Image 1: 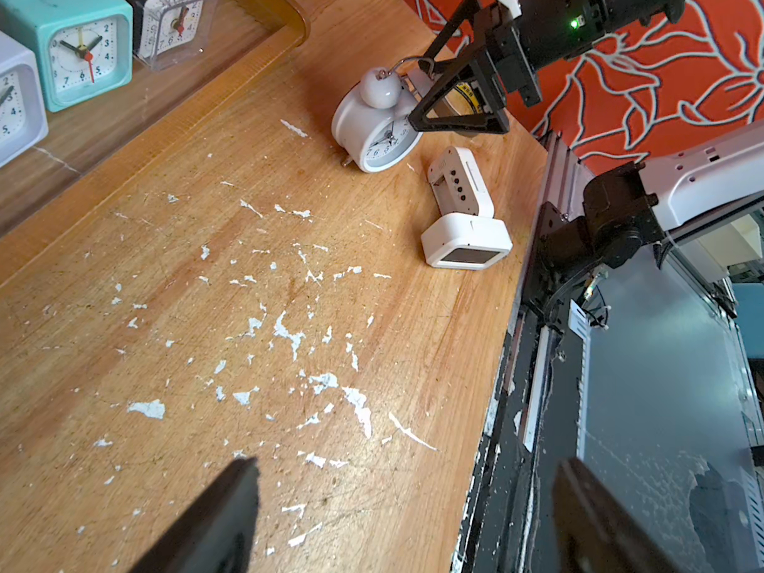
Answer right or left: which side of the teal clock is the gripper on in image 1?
right

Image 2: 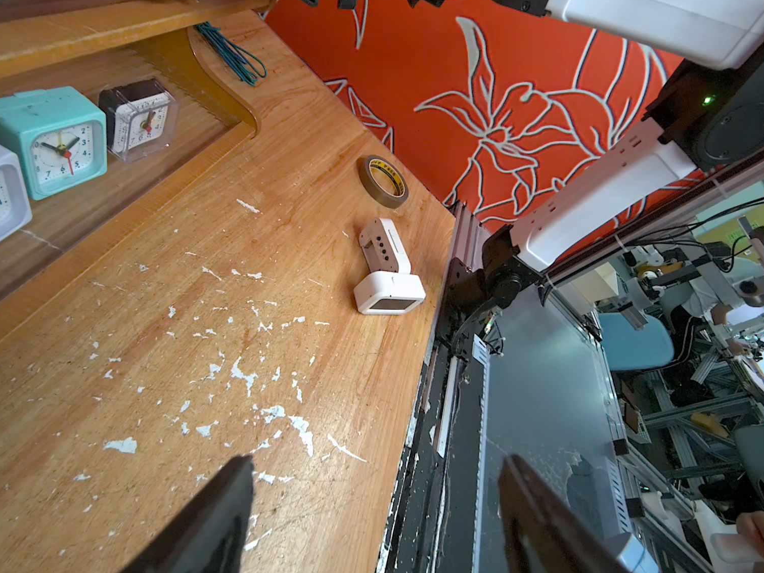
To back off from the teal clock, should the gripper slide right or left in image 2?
right

